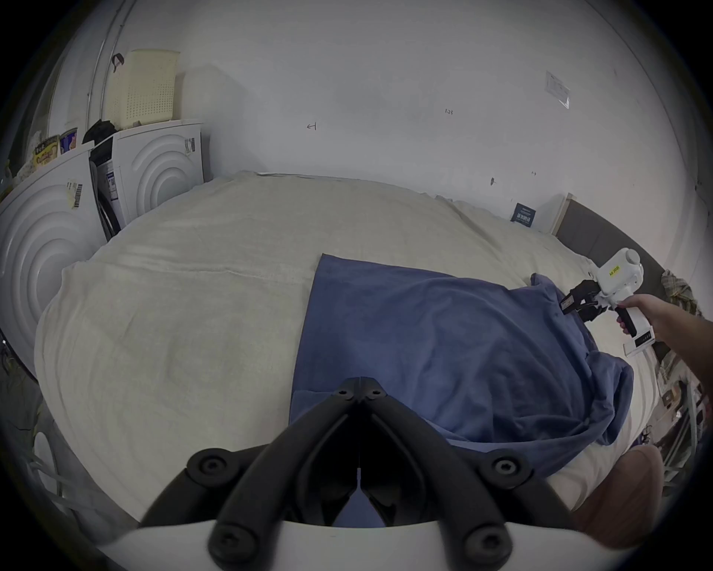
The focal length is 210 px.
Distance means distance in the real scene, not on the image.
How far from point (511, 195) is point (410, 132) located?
681mm

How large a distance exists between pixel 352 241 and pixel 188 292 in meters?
0.300

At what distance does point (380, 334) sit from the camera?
0.775ft

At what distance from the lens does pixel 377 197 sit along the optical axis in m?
0.689

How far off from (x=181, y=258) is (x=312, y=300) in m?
0.272

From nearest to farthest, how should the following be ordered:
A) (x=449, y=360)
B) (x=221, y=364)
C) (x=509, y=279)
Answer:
(x=221, y=364)
(x=449, y=360)
(x=509, y=279)

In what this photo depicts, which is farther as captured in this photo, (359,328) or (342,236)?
(342,236)

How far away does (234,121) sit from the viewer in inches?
30.97

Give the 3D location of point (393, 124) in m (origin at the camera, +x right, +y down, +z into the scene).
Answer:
(0.176, -0.772, 0.810)

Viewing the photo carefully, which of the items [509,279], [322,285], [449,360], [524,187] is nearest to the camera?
[449,360]

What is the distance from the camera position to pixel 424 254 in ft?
1.345

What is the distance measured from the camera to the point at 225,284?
0.264m

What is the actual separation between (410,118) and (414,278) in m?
0.921

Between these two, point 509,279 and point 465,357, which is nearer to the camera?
point 465,357

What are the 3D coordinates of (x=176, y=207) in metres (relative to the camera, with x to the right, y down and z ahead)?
(-0.572, -0.250, 0.481)

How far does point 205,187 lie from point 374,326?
87.7 cm

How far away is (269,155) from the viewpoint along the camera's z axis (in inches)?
36.31

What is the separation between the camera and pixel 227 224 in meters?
0.407

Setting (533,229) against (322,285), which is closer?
(322,285)

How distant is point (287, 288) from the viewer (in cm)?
27.8

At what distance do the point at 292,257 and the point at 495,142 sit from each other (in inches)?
46.38

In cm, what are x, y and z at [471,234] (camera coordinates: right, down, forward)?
(34.5, -15.8, 56.8)

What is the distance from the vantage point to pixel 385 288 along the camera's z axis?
0.987ft
